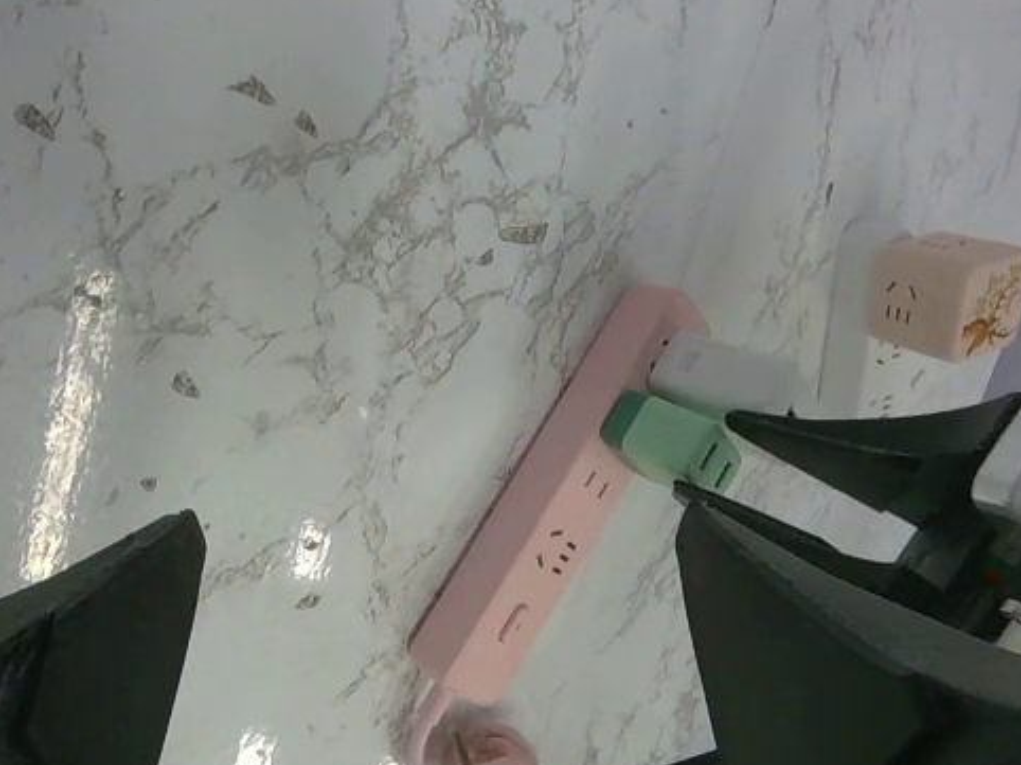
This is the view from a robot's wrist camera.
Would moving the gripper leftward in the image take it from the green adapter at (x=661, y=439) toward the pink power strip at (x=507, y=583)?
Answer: Yes.
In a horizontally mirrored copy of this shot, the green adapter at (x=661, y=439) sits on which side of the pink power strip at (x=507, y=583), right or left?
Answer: Left.
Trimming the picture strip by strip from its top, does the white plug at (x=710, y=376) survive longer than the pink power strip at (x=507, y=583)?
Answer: No.
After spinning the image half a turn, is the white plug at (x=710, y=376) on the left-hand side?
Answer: Yes.
